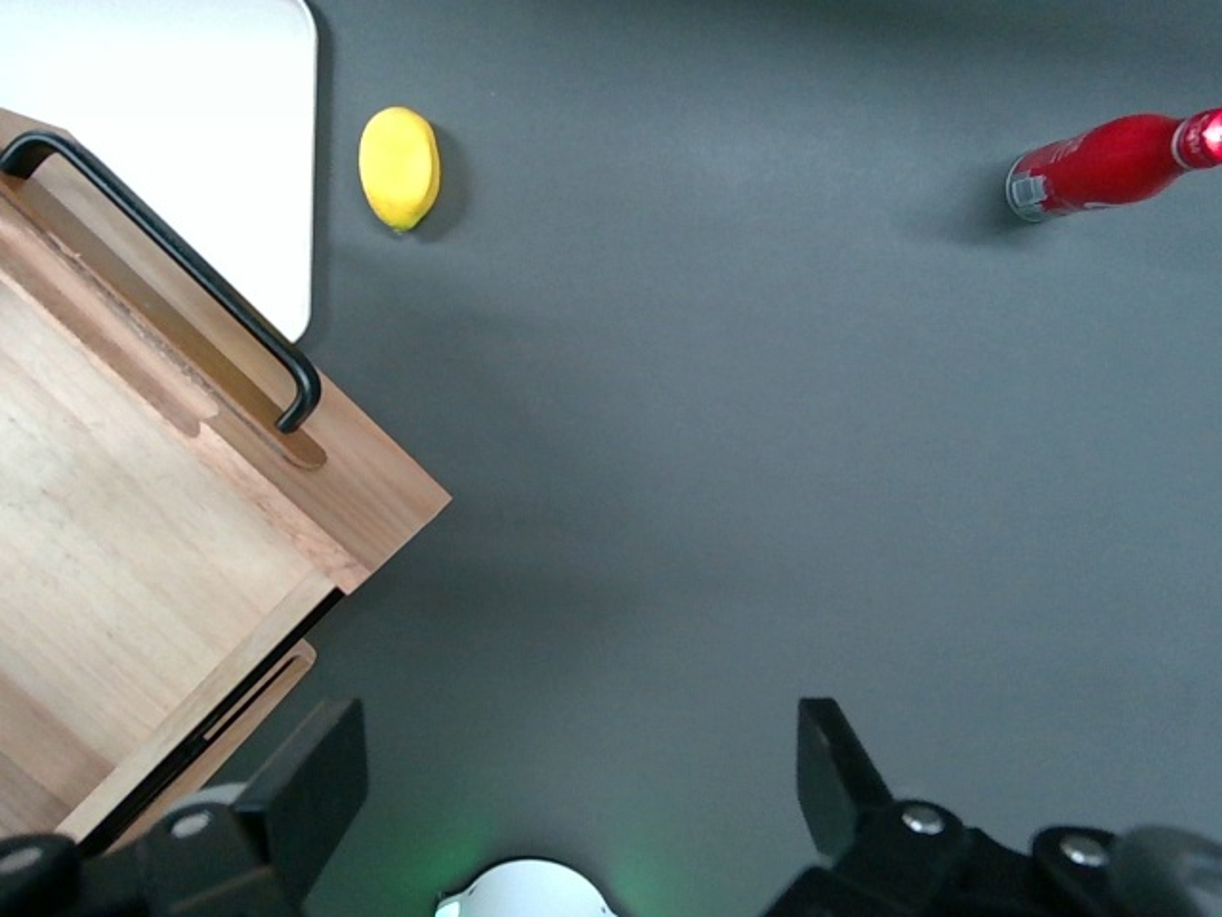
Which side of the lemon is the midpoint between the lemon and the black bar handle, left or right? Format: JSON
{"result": "left"}
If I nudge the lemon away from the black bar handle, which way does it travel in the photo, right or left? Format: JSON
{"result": "right"}
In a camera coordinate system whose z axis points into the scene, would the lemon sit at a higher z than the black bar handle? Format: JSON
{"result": "yes"}
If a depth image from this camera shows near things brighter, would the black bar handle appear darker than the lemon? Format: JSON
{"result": "no"}
